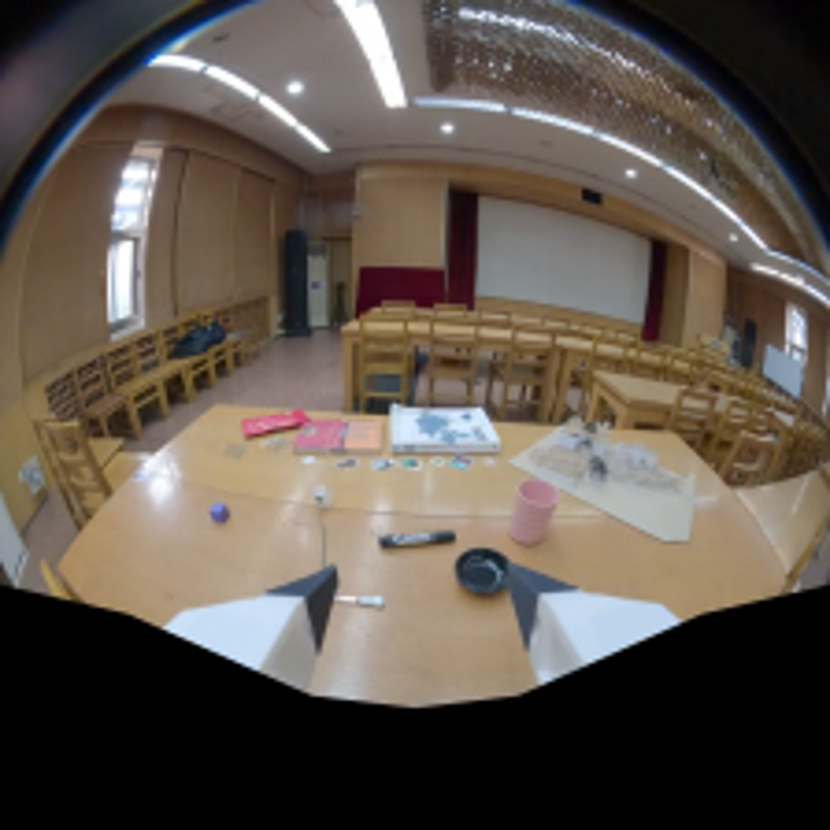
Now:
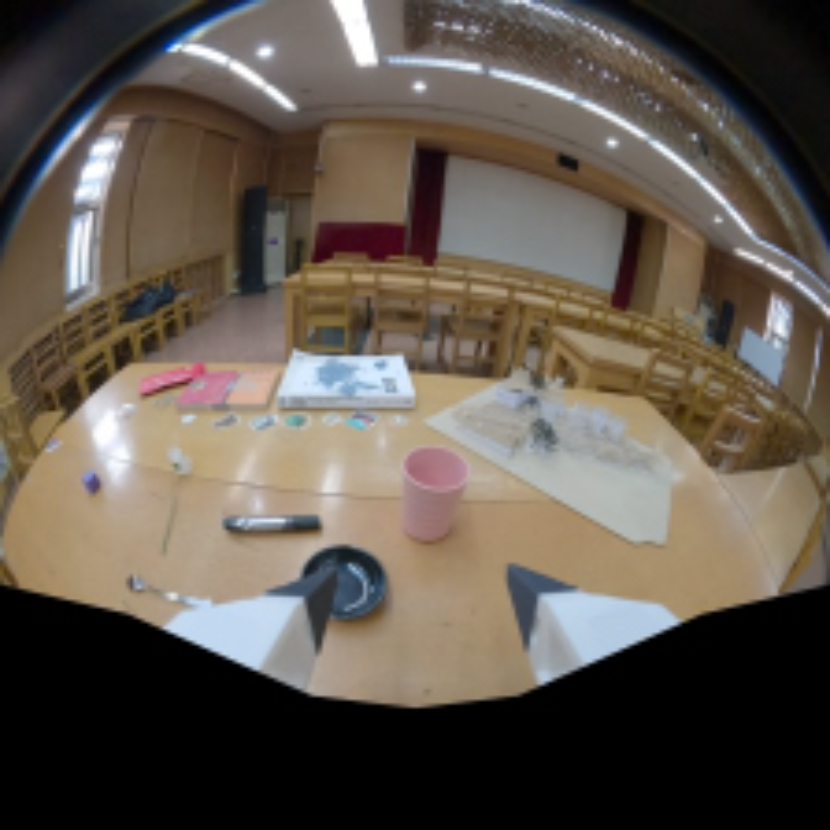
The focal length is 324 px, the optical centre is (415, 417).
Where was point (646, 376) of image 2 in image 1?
[676, 410]
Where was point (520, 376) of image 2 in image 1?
[576, 422]
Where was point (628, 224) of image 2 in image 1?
[652, 253]
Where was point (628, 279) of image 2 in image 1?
[656, 310]
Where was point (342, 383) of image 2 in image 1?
[441, 432]
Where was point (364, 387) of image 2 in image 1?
[460, 435]
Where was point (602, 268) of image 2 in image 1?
[630, 301]
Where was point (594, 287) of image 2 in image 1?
[625, 321]
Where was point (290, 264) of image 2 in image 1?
[334, 309]
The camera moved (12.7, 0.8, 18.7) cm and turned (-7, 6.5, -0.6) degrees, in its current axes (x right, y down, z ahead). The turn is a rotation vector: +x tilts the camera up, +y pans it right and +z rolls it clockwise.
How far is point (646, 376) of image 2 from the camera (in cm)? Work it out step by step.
In image 1: (676, 410)
Lens distortion: too large to triangulate
Estimated depth: about 122.3 cm
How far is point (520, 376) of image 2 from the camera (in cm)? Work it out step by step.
In image 1: (576, 422)
Lens distortion: too large to triangulate
Estimated depth: about 78.3 cm
